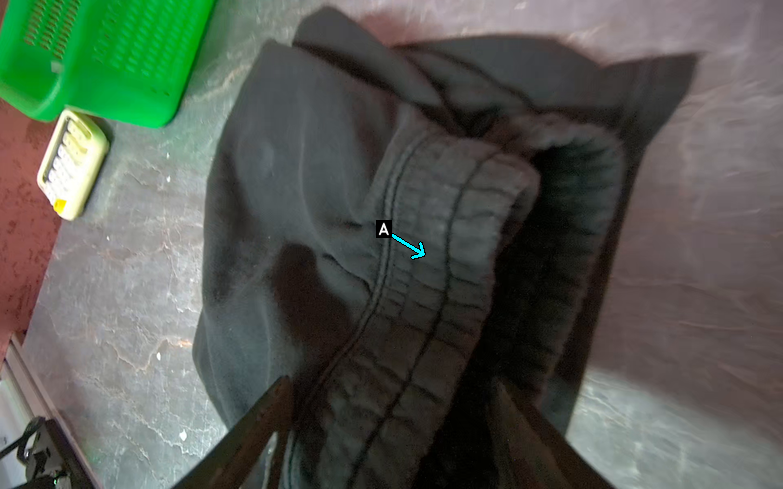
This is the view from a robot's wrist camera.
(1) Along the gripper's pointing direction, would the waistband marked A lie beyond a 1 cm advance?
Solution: Yes.
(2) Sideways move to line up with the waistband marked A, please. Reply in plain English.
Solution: It comes to 1.4 cm to the right.
